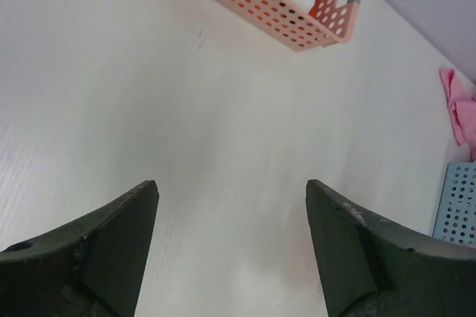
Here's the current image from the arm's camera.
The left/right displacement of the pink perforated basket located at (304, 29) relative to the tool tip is 9.1 cm right.
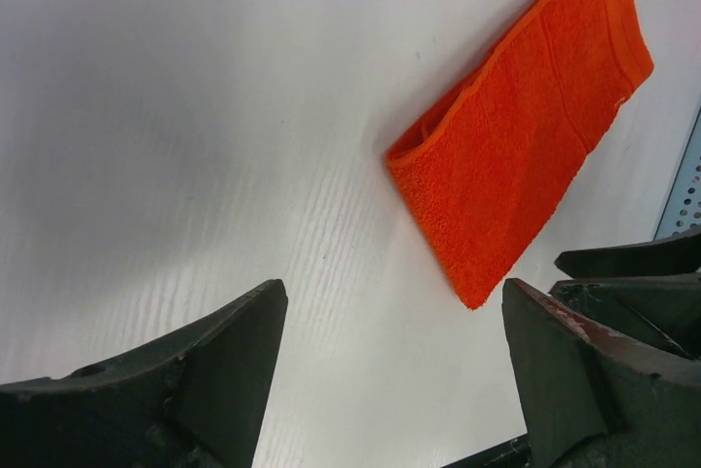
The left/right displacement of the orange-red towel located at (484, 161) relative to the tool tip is 5.4 cm right.
